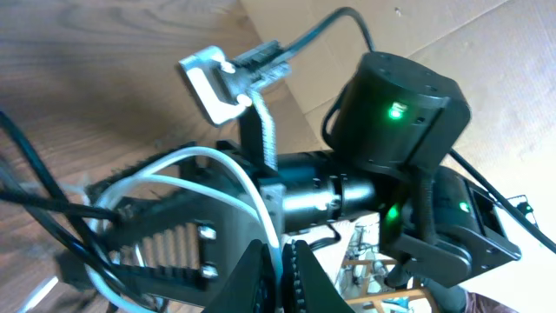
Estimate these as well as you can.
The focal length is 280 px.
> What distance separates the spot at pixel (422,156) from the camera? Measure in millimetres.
169 mm
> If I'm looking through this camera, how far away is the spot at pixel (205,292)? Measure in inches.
5.1 in
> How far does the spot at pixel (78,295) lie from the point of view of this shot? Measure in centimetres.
30.9 cm
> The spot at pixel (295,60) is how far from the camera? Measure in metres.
0.857 m
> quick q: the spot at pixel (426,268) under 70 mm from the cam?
No
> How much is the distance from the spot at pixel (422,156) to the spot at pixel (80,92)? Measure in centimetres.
43.4 cm
